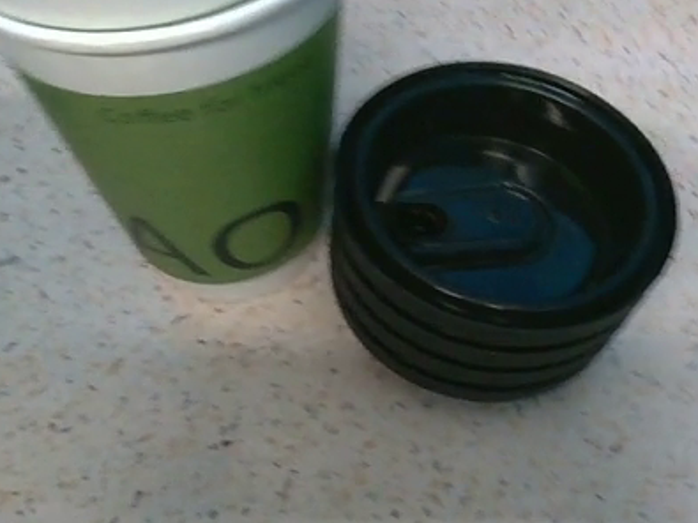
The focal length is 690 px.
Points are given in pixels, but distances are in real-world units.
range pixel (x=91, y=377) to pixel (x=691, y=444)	7.0 in
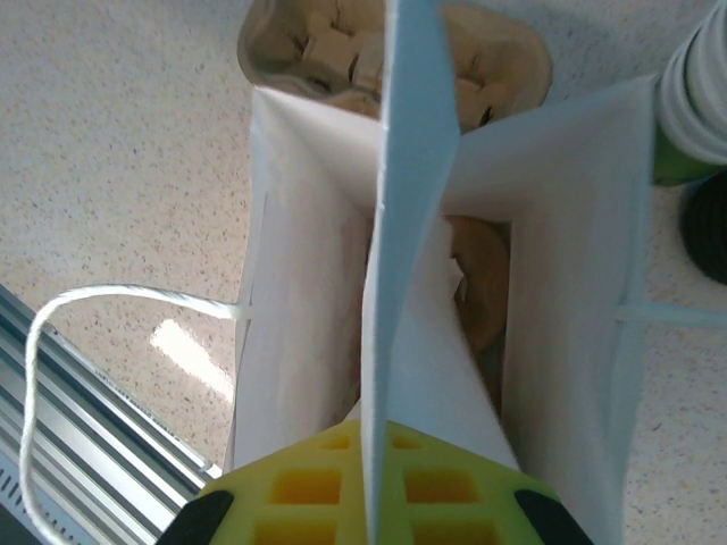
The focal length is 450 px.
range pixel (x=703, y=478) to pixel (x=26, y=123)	27.3 in
